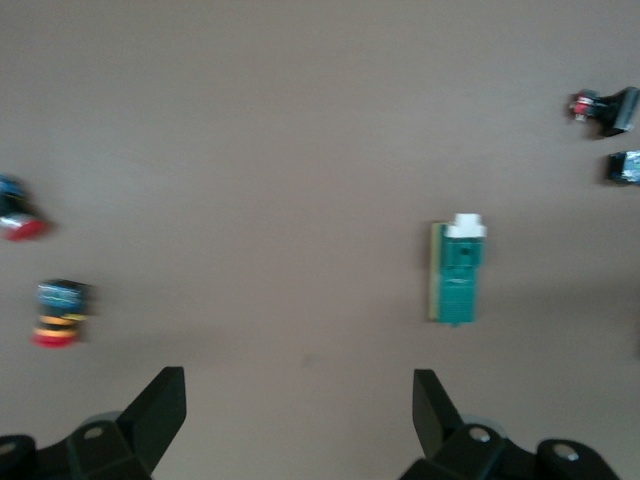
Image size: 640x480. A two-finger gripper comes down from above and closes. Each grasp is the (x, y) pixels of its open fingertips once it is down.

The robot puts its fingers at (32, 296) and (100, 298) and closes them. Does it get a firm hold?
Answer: Yes

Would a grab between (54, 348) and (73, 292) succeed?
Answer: No

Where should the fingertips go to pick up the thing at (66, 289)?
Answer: [[40, 307], [92, 313]]

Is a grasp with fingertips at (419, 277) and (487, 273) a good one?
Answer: Yes

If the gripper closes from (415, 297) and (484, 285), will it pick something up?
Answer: Yes

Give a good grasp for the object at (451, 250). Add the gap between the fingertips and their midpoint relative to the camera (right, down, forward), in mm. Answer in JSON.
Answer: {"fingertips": [[418, 268], [488, 264]], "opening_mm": 88, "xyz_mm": [160, 27, 474]}

